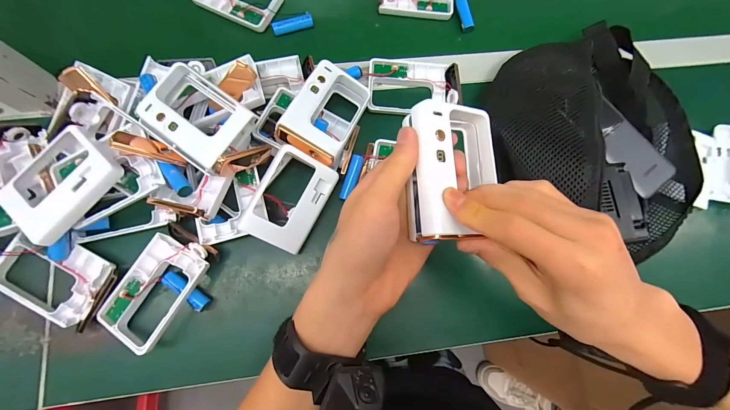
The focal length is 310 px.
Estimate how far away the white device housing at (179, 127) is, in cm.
29.1
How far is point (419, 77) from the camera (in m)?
0.353
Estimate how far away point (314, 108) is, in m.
0.308
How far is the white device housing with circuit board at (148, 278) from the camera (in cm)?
29.9
